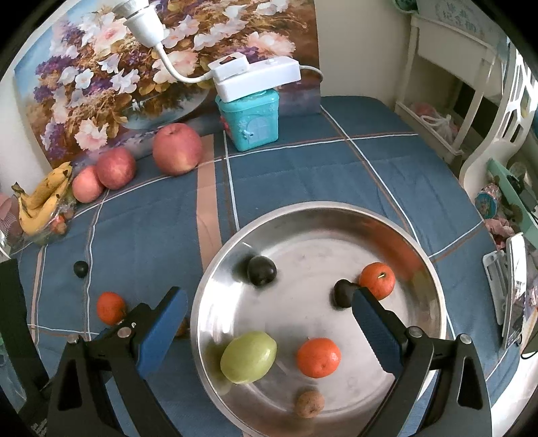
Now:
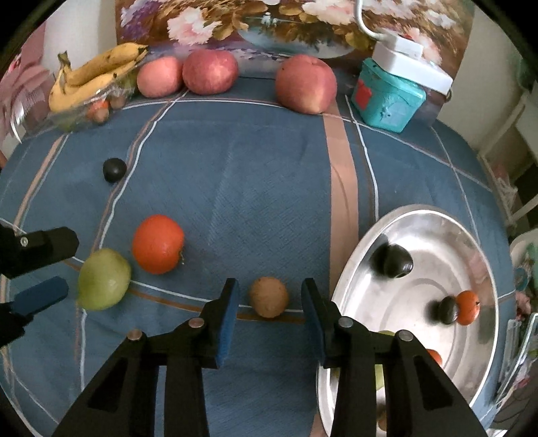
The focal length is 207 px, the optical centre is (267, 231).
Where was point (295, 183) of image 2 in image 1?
[175, 241]
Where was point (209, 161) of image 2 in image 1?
[127, 245]
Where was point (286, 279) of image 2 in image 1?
hidden
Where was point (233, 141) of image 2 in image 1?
[137, 224]
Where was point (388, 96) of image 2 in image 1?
[239, 122]
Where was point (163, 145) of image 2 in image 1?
[102, 243]
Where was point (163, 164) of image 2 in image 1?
[104, 256]
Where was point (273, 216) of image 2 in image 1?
[165, 271]
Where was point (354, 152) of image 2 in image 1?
[219, 192]
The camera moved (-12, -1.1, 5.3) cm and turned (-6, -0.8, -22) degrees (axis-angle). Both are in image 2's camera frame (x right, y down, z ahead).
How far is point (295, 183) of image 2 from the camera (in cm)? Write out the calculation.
In image 1: (175, 241)
Lens distortion: too large to triangulate
Depth ≈ 16.9 cm
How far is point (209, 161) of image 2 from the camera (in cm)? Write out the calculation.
In image 1: (127, 245)
Lens distortion: too large to triangulate
Depth ≈ 17.3 cm
